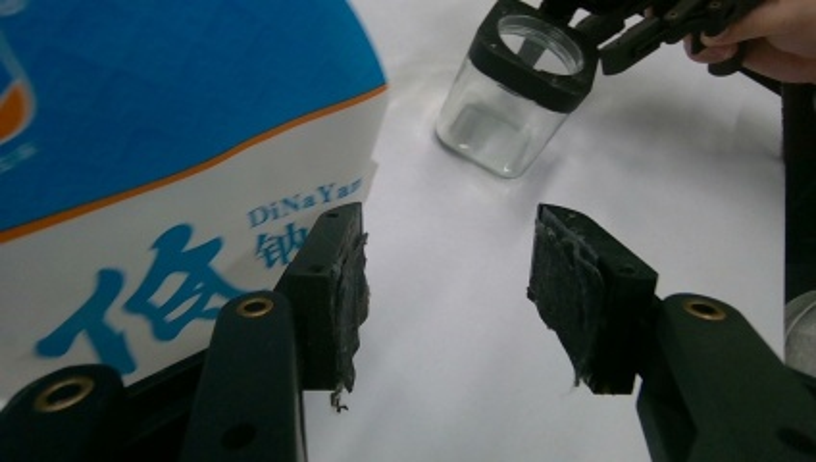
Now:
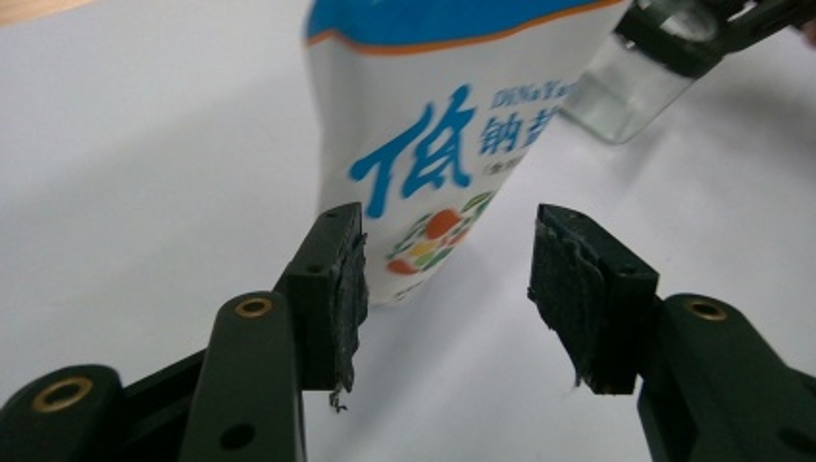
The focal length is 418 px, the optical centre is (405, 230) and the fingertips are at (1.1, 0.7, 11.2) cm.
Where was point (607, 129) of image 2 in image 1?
[501, 163]
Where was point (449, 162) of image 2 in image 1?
[210, 296]
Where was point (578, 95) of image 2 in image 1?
[470, 128]
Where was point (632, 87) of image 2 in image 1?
[526, 114]
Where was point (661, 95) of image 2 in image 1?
[543, 127]
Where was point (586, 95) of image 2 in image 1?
[478, 127]
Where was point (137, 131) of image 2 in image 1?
out of view
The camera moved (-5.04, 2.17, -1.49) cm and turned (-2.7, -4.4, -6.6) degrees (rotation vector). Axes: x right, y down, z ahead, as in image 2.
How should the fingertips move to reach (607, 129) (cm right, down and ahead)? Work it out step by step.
In image 1: (501, 163)
Lens distortion: small
With the camera's turn undone = (501, 163) rotated by (2.7, 4.4, 6.6) degrees = (545, 155)
Shift in x = 545 - 607 = -62 px
Pixels from centre = 545 - 405 = 140 px
Depth = (focal length * move right - pixels from centre * move ahead) / shift = (418 * (-5.04) - 140 * (-1.49)) / (-62) = (-2106.72 - (-208.6)) / (-62) = -1898.12 / (-62) = 30.6 cm
Right of the camera = (x - centre x) * depth / focal length = (607 - 405) * 30.6 / 418 = 14.8 cm
Down from the camera = (y - centre y) * depth / focal length = (129 - 230) * 30.6 / 418 = -7.4 cm
Offset = (right, down, depth) - fingertips = (14.8, -7.4, 30.6) - (1.1, 0.7, 11.2) = (13.7, -8.1, 19.4) cm
Would the fingertips close on that exact spot? no
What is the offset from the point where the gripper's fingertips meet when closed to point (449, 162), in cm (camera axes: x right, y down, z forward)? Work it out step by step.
In image 1: (210, 296)
Lens distortion: small
With the camera's turn undone = (210, 296) rotated by (2.7, 4.4, 6.6) degrees = (244, 254)
Shift in x = 244 - 449 = -205 px
Pixels from centre = 244 - 405 = -161 px
Depth = (focal length * move right - pixels from centre * move ahead) / shift = (418 * (-5.04) - (-161) * (-1.49)) / (-205) = (-2106.72 - 239.89) / (-205) = -2346.61 / (-205) = 11.4 cm
Right of the camera = (x - centre x) * depth / focal length = (449 - 405) * 11.4 / 418 = 1.2 cm
Down from the camera = (y - centre y) * depth / focal length = (162 - 230) * 11.4 / 418 = -1.9 cm
Offset = (right, down, depth) - fingertips = (1.2, -1.9, 11.4) - (1.1, 0.7, 11.2) = (0.1, -2.6, 0.2) cm
Would the fingertips close on that exact spot? no
